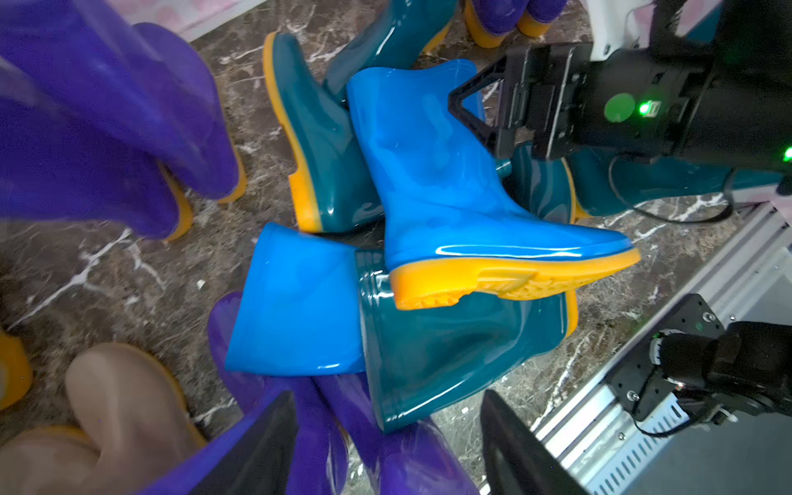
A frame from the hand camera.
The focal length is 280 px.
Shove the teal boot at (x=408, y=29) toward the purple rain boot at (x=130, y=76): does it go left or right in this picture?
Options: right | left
left
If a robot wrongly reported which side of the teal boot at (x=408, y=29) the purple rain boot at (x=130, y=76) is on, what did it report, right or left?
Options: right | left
right
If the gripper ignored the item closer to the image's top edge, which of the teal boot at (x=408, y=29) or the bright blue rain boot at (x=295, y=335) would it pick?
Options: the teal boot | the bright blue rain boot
the bright blue rain boot
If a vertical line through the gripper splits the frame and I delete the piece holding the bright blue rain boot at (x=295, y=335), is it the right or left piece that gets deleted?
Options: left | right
left
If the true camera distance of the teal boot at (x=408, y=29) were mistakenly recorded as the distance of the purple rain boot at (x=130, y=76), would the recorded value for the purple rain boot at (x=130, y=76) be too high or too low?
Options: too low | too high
too high
